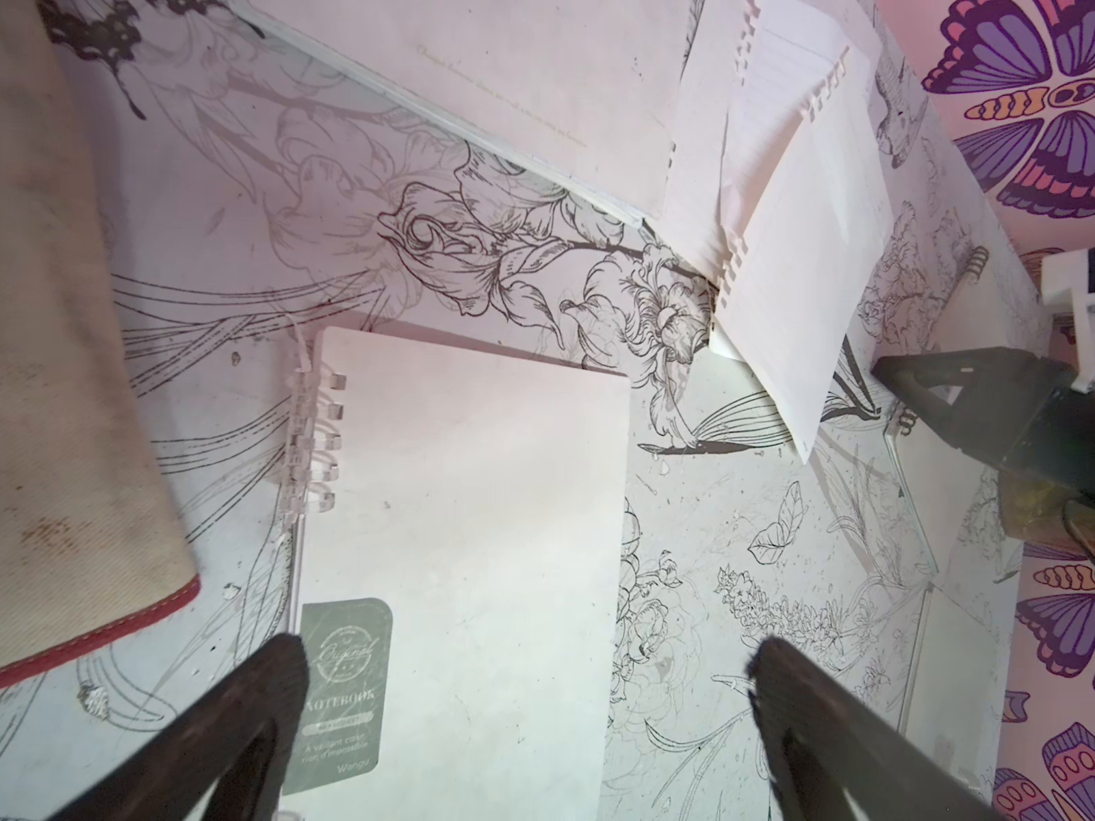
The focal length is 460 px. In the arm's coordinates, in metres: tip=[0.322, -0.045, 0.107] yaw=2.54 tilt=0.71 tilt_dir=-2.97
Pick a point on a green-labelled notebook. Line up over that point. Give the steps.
Green-labelled notebook: pixel (466, 497)
Spot straight below the gripper: (401, 545)
Gap right in the picture ≈ 0.026 m
Gap up in the picture ≈ 0.015 m
Picture right, in the arm's axes = (cos(yaw), sin(yaw)) = (cos(2.54), sin(2.54)) = (-0.824, 0.566)
Picture up, in the arm's axes = (-sin(yaw), cos(yaw)) = (-0.566, -0.824)
Move = gap right × picture right + gap up × picture up = 0.026 × (-0.824, 0.566) + 0.015 × (-0.566, -0.824) = (-0.030, 0.002) m
Goal = tip + move = (0.322, -0.045) + (-0.030, 0.002) = (0.292, -0.043) m
Length of the move = √((-0.030)² + 0.002²) = 0.030 m
Already lined up (within 0.02 m)? 0.030 ≥ 0.02, so no
